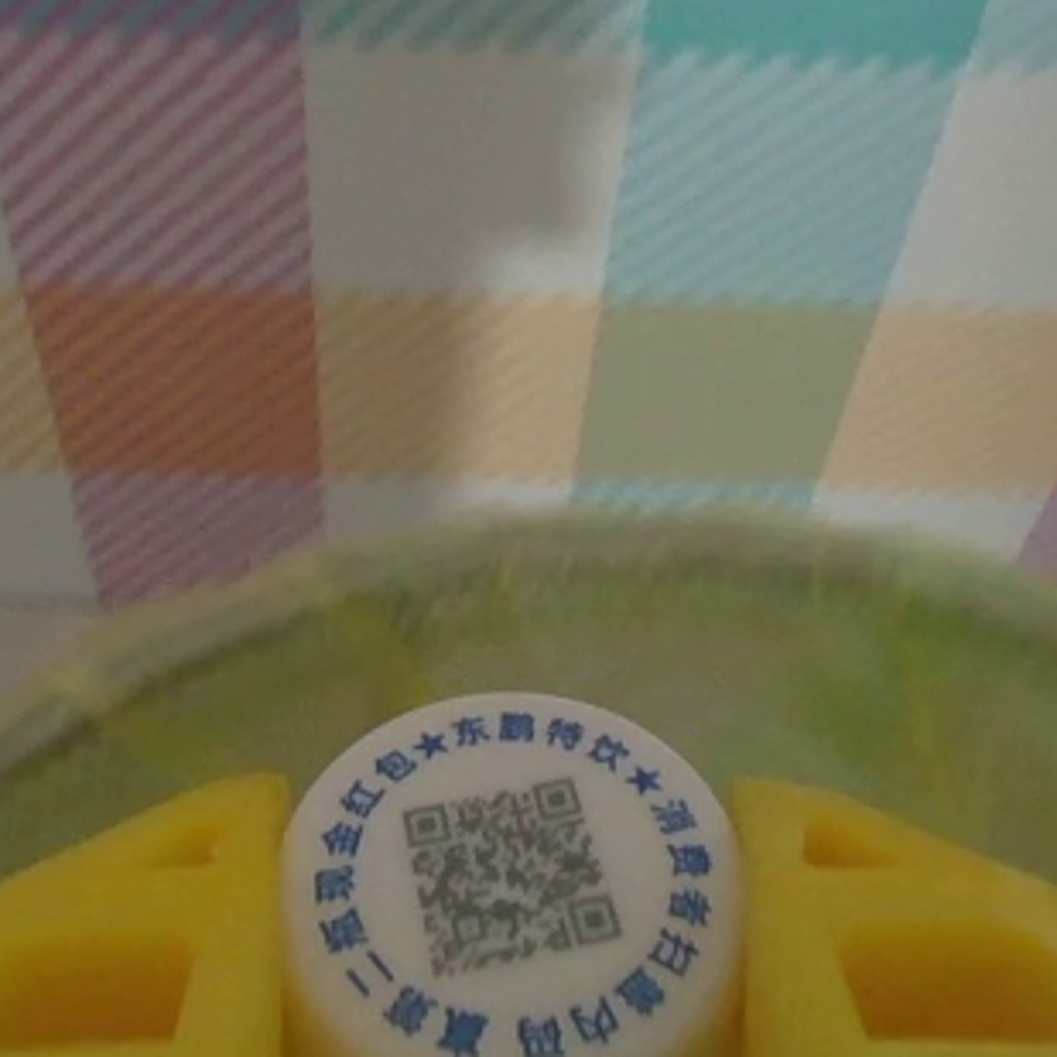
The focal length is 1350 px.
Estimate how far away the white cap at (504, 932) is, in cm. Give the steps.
True span ~ 2.4 cm
Opposite edges: (285, 932), (740, 932)
Span in pixels = 740 - 285 = 455 px
Distance = focal length * true span / span in pixels = 1350 * 2.4 / 455 = 7.1 cm
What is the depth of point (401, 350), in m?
0.425
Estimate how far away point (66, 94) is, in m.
0.354
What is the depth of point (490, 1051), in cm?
6.5
